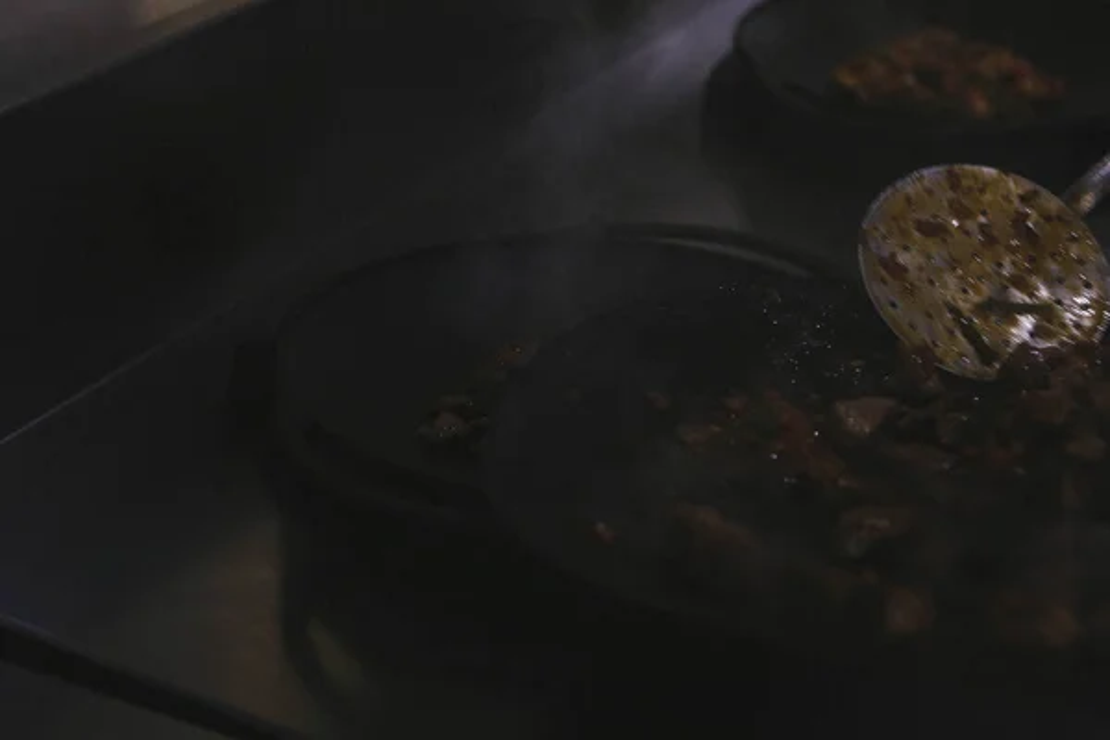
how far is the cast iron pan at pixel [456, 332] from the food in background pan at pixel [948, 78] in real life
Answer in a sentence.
It comes to 0.381 metres.
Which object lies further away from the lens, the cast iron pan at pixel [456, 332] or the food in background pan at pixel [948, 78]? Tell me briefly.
Looks like the food in background pan.
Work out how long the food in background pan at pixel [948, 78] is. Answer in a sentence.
It comes to about 0.123 metres.
